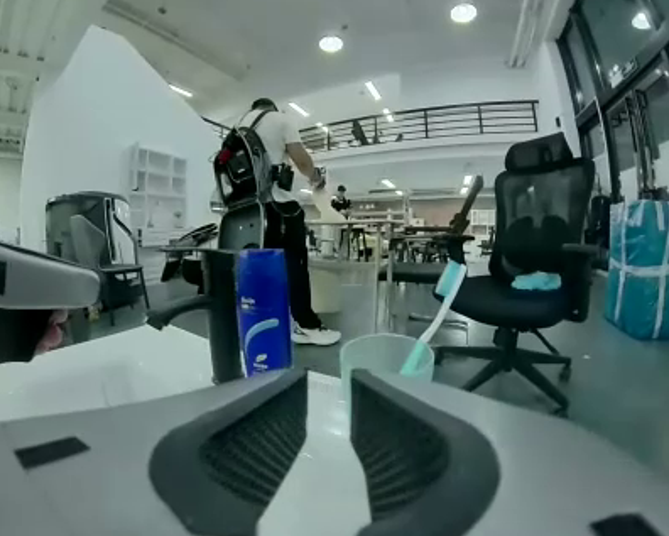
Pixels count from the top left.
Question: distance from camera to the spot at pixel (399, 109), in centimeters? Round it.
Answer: Around 494 cm.

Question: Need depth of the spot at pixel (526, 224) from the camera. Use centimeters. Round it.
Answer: Roughly 102 cm.

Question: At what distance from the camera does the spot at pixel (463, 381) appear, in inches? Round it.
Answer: I'd estimate 41 in.

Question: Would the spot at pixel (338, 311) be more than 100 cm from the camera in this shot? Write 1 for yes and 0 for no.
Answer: 1

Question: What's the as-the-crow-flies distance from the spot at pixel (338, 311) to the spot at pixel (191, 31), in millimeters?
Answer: Roughly 6518 mm.

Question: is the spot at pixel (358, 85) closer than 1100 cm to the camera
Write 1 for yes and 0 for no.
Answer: 1

